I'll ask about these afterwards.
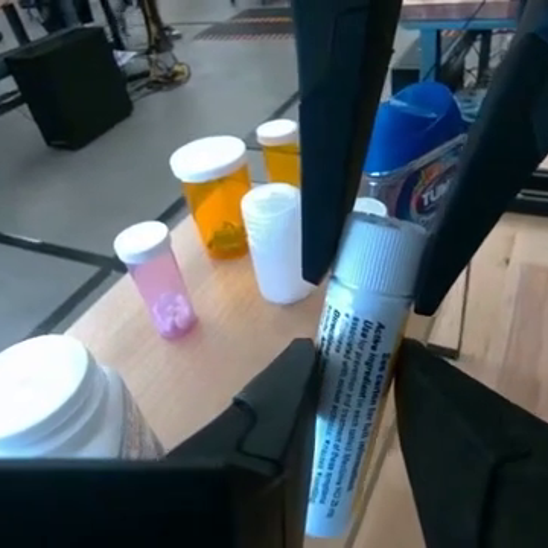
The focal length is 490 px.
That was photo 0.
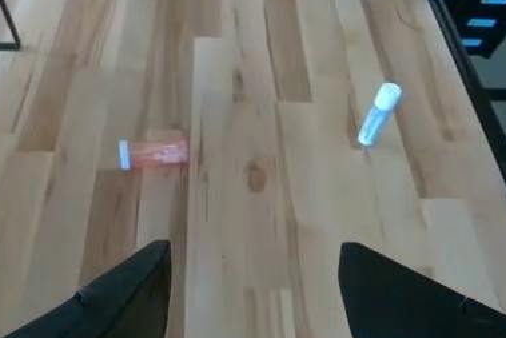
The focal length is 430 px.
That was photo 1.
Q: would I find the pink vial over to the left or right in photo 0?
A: Left.
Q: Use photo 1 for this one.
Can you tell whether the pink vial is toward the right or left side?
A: Left.
